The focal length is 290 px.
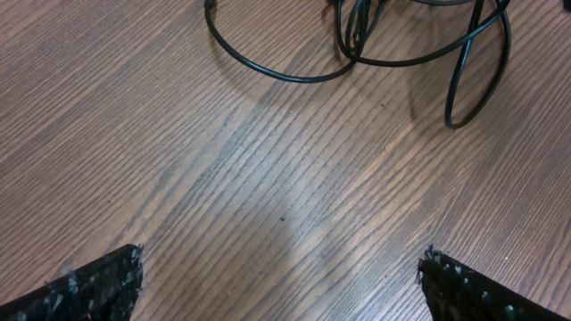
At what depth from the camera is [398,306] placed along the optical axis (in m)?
0.234

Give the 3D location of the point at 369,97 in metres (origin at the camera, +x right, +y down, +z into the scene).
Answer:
(0.076, -0.058, 0.266)

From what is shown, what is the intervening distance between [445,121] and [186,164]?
0.235m

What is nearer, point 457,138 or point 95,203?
point 95,203

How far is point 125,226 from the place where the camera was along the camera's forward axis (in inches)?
8.89

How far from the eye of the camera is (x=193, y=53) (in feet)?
0.846

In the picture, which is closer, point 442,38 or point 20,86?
point 20,86

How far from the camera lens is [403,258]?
24.2cm

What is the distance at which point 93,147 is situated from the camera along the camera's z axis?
0.770 ft

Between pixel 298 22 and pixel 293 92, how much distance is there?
0.071 metres

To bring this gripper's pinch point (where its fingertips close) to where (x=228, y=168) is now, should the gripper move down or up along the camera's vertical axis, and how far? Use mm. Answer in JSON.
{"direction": "up", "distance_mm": 28}

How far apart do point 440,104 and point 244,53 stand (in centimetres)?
18.9

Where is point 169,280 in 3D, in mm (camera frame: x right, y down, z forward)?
(-90, 92, 222)

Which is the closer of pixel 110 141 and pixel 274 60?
pixel 110 141

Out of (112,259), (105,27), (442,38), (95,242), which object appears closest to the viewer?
(112,259)

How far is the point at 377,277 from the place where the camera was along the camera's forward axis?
0.776 feet

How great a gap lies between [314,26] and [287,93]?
7.4 centimetres

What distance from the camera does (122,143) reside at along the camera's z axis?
0.238 m

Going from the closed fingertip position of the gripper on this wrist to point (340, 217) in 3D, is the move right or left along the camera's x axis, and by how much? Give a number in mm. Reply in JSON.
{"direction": "right", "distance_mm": 46}

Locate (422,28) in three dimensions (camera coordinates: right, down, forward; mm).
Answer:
(135, -132, 285)

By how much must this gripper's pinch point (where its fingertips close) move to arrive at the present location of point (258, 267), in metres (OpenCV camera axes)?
(-0.021, 0.051, 0.134)

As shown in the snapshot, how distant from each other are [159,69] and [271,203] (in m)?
0.152

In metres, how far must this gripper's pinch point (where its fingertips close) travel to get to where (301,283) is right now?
0.150

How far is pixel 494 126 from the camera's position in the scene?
0.273 m

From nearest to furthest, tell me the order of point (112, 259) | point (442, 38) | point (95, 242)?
1. point (112, 259)
2. point (95, 242)
3. point (442, 38)

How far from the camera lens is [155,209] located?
230mm

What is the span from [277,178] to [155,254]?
0.367 ft
